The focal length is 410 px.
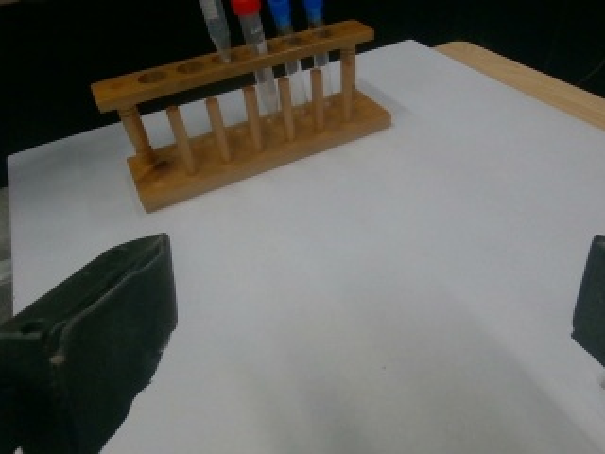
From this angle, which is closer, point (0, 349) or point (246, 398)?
point (0, 349)

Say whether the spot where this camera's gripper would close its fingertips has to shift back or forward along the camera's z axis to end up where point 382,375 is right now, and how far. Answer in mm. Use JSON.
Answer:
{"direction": "forward", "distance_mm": 112}

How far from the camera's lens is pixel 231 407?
22.0 centimetres

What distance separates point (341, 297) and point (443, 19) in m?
1.348

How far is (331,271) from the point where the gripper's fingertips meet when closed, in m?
0.170

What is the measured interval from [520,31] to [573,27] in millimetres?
156

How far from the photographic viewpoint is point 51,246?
32.6cm

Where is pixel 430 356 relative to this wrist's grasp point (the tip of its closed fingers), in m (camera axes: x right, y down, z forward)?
(0.055, 0.067, 0.116)

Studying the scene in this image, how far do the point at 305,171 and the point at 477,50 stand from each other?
384 millimetres

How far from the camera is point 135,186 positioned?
372mm

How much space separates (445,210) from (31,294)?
0.302 meters

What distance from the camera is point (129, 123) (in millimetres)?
334

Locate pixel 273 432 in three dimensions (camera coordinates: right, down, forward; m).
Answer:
(-0.014, 0.104, 0.209)

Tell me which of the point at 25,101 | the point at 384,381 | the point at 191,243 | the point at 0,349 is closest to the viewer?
the point at 0,349

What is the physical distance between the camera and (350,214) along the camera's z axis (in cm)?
31.9

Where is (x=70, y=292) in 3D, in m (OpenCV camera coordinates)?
(-0.036, 0.010, 0.067)

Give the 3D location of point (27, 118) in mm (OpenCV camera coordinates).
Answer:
(-403, -160, 632)

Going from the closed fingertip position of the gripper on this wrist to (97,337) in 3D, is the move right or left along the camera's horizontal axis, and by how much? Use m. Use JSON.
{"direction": "left", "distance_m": 0.048}

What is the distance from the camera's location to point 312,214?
323 mm

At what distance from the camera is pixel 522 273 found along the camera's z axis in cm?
26.2

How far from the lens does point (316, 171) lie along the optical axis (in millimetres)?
363

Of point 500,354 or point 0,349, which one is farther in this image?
point 500,354

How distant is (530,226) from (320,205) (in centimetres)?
15.9

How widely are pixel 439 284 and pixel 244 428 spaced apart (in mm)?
144

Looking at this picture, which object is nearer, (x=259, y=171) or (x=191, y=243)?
(x=191, y=243)

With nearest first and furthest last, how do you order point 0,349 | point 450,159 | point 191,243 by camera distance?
point 0,349, point 191,243, point 450,159

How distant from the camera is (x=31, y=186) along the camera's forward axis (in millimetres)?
387
